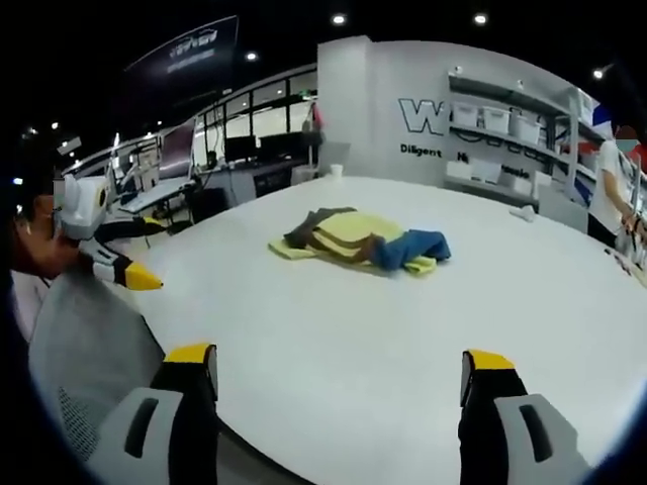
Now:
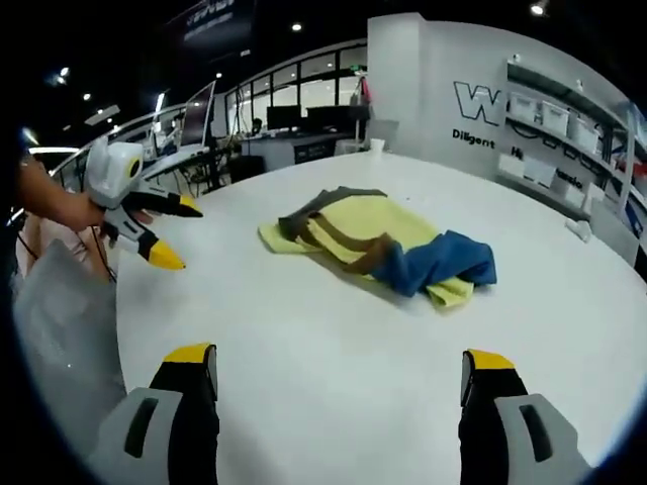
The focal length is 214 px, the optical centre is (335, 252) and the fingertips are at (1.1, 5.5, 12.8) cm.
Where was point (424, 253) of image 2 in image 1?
[398, 243]
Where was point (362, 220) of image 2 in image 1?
[351, 228]
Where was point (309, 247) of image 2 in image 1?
[317, 251]
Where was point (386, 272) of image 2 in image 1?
[378, 257]
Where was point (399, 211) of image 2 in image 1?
[374, 219]
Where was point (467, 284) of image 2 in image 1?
[431, 259]
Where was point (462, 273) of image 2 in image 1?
[425, 252]
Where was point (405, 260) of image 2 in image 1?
[389, 248]
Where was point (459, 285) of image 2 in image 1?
[425, 260]
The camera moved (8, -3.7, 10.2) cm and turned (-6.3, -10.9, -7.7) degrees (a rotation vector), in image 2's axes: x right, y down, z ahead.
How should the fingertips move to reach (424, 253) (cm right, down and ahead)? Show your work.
Same point in image 1: (398, 243)
Lens distortion: small
Corrected for the turn = (398, 243) rotated by (6.3, 10.9, 7.7) degrees = (449, 230)
Shift in x = 449 - 424 = 25 px
Pixels from centre = 449 - 335 = 114 px
Depth = (focal length · move right - pixels from centre · move ahead) / shift = (214 · 8 - 114 · 10.2) / 25 = (1712 - 1162.8) / 25 = 549.2 / 25 = 22.0 cm
Right of the camera ≈ 9.6 cm
Down from the camera ≈ 0.0 cm
Offset = (right, down, depth) - fingertips = (9.6, 0.0, 22.0) - (1.1, 5.5, 12.8) = (8.5, -5.5, 9.2) cm
Between the fingers? no
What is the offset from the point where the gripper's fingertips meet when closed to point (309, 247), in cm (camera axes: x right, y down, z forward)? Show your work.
Same point in image 1: (317, 251)
Lens distortion: small
Corrected for the turn = (317, 251) rotated by (6.3, 10.9, 7.7) degrees = (360, 228)
Shift in x = 360 - 309 = 51 px
Pixels from centre = 360 - 335 = 25 px
Depth = (focal length · move right - pixels from centre · move ahead) / shift = (214 · 8 - 25 · 10.2) / 51 = (1712 - 255) / 51 = 1457 / 51 = 28.6 cm
Right of the camera = (x - centre x) · depth / focal length = (309 - 335) · 28.6 / 214 = -3.5 cm
Down from the camera = (y - centre y) · depth / focal length = (247 - 252) · 28.6 / 214 = -0.7 cm
Offset = (right, down, depth) - fingertips = (-3.5, -0.7, 28.6) - (1.1, 5.5, 12.8) = (-4.6, -6.2, 15.8) cm
Between the fingers? no
